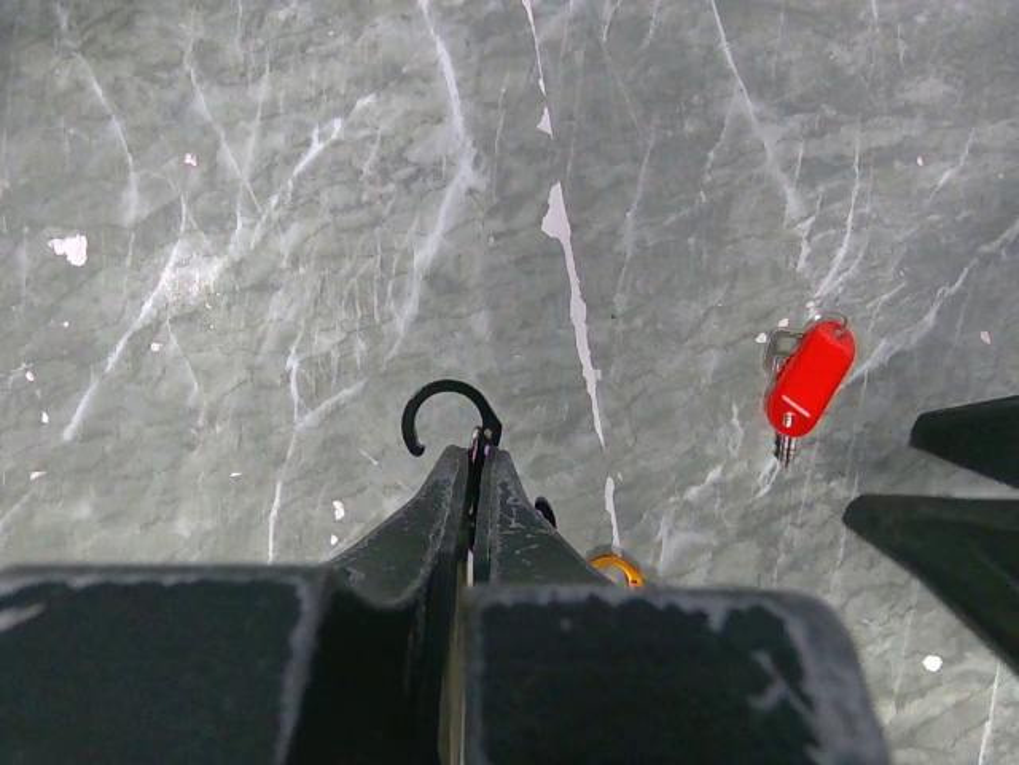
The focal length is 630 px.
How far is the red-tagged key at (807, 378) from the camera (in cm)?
24.5
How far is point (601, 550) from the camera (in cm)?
23.6
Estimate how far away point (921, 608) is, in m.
0.244
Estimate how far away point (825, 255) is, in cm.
24.4
